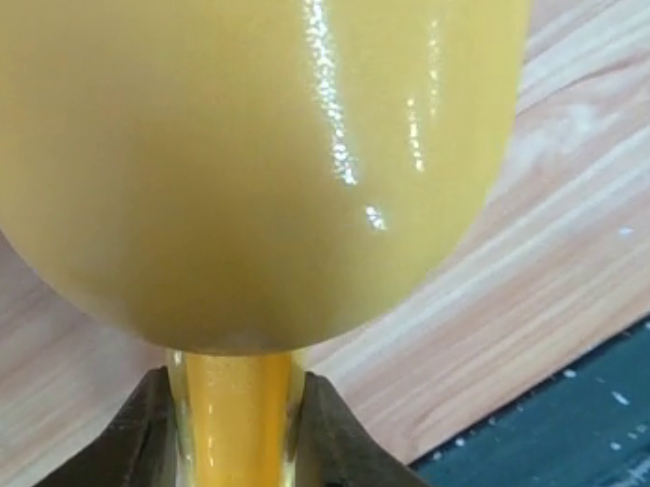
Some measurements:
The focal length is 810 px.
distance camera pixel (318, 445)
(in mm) Roughly 106 mm from the viewpoint.
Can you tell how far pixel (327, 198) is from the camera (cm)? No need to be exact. I'd estimate 8 cm.
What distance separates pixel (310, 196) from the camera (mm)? Looks like 78 mm.
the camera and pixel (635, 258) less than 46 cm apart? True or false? True.
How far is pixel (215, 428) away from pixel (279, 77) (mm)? approx 63 mm
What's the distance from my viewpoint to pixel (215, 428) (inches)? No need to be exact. 5 in from the camera.
